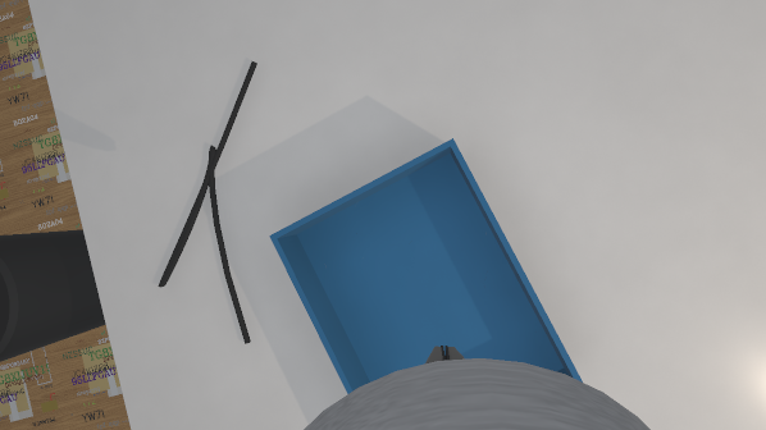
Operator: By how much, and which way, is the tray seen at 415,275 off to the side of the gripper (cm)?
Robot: Maybe 1.2 cm left.
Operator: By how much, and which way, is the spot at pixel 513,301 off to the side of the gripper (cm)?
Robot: Maybe 4.9 cm right.
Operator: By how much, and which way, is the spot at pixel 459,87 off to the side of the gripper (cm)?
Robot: Maybe 1.6 cm right.
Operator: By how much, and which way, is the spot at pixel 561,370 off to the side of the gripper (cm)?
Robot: Maybe 7.8 cm right.
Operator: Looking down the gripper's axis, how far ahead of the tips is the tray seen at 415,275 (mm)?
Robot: Roughly 108 mm ahead of the tips.
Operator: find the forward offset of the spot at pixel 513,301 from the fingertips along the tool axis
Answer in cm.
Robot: 10.3 cm.
